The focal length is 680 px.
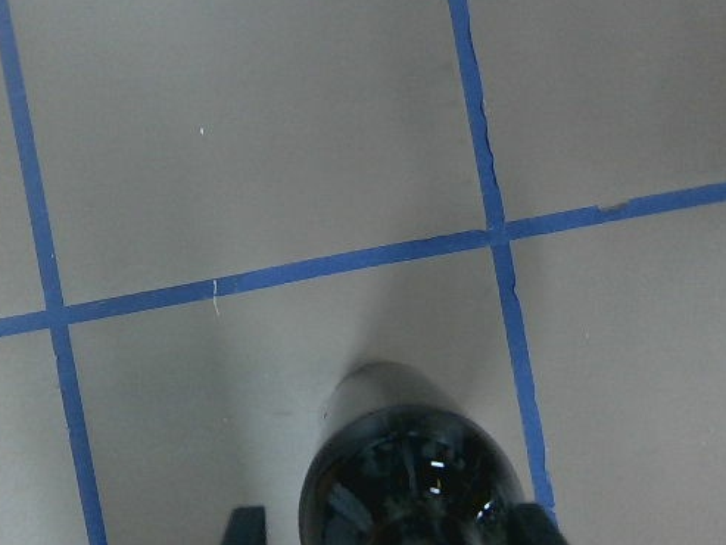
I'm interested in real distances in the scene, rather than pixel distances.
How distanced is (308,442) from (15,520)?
0.543 feet

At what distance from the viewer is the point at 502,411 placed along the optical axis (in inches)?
14.36

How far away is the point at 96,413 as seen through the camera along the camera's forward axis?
36.2cm

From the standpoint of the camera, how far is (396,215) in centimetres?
36.4

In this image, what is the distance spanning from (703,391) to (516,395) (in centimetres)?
9.9

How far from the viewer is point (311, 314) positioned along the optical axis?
0.364 m

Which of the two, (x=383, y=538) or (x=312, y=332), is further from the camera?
(x=312, y=332)

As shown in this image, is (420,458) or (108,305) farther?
(108,305)

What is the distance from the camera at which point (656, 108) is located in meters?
0.366

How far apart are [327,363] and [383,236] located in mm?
74

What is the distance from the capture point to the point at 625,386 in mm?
366

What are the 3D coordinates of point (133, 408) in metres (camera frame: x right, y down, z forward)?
(-0.124, 0.074, 0.362)

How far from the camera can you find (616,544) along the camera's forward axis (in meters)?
0.366

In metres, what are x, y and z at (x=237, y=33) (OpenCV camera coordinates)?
(-0.067, -0.128, 0.364)

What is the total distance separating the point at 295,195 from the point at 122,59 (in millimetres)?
118

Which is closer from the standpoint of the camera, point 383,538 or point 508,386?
point 383,538

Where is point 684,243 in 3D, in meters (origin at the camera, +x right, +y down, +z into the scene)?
(0.170, -0.015, 0.366)

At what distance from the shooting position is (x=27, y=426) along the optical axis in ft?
1.185

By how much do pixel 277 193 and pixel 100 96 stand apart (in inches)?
4.27

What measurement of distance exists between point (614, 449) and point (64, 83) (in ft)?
1.163

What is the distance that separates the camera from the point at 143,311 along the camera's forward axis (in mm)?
362
